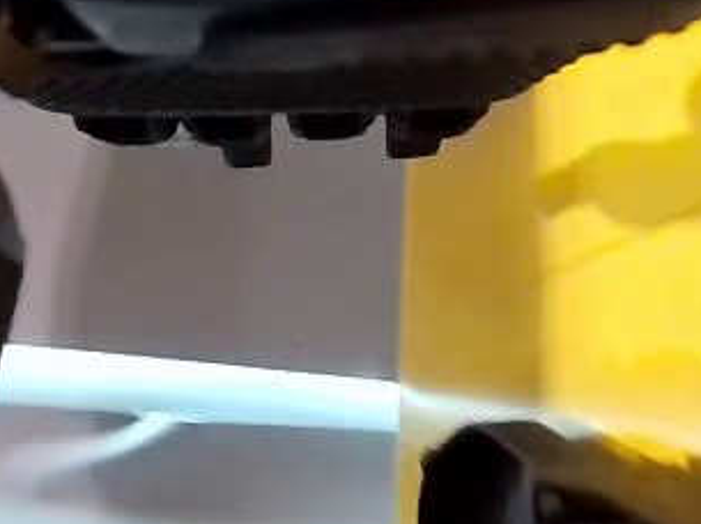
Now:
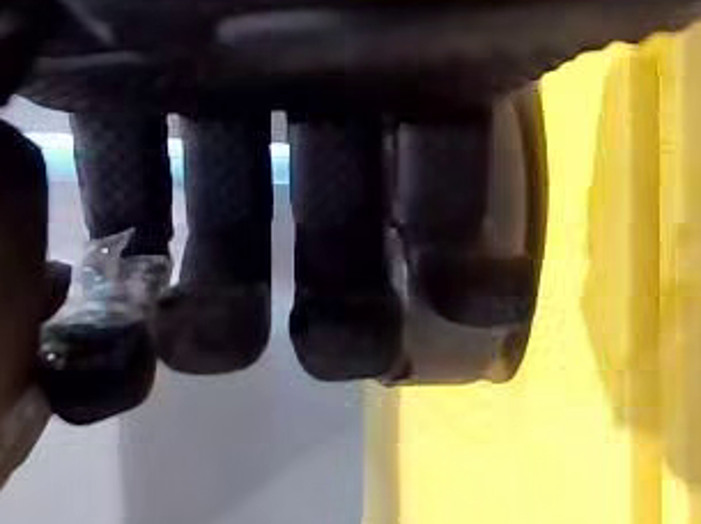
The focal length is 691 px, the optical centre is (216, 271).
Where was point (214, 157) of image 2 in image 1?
moved
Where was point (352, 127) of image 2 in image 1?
moved
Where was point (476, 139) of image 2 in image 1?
moved
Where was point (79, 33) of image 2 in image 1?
on the gripper
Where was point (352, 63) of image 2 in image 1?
on the gripper
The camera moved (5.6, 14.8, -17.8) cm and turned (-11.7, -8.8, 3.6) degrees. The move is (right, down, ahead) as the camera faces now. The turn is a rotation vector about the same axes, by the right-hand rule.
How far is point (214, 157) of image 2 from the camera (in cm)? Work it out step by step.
In image 1: it moved, so can't triangulate
Estimated depth: about 12.8 cm
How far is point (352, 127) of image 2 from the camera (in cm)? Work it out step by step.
In image 1: it moved, so can't triangulate
Estimated depth: about 11.9 cm
